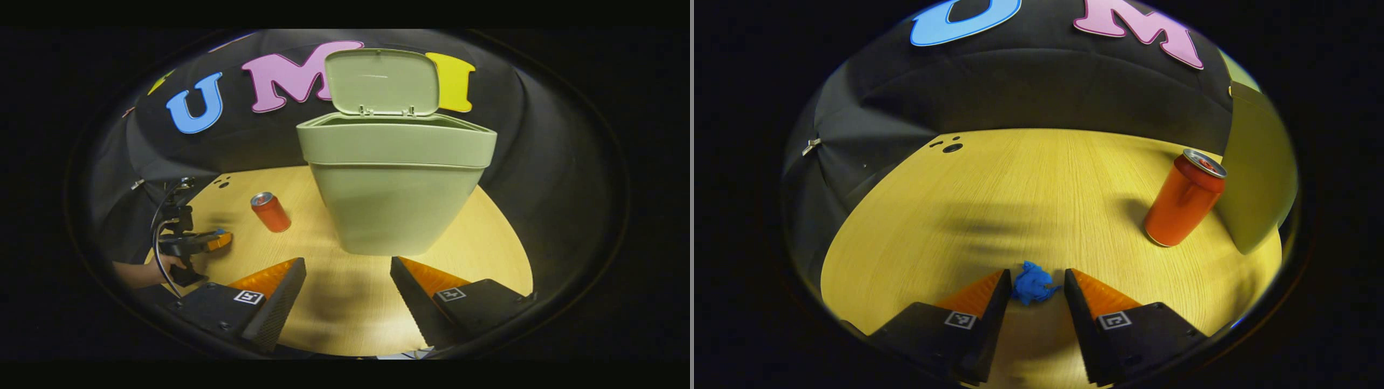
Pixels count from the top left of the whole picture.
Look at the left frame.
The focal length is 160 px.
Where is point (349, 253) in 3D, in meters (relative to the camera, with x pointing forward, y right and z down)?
(0.321, 0.008, 0.105)

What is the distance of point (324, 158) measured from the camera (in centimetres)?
15.1

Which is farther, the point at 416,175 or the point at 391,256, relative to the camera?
the point at 391,256

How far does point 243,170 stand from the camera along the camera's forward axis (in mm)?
672

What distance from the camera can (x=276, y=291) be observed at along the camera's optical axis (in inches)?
3.28

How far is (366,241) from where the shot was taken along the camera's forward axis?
268 millimetres

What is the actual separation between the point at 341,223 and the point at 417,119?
0.270 m

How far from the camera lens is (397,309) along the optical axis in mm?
217

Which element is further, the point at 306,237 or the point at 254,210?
the point at 306,237

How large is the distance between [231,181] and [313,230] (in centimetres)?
55.8

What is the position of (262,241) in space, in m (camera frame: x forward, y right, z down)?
(0.364, -0.209, 0.094)

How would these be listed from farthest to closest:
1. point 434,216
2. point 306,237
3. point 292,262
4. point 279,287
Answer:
1. point 306,237
2. point 434,216
3. point 292,262
4. point 279,287

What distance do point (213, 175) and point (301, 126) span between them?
800mm

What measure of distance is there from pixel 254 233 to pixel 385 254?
33.3cm

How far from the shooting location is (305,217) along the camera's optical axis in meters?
0.422

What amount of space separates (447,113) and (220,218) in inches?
34.24

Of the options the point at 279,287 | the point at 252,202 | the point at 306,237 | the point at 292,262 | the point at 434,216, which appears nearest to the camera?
the point at 279,287

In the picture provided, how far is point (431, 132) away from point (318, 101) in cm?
42.7

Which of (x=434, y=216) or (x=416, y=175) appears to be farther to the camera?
(x=434, y=216)

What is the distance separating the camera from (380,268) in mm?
289

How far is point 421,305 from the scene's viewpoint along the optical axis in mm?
74

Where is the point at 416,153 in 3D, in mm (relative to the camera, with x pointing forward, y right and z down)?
(133, 66, -56)

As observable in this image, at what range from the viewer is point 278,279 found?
0.102m
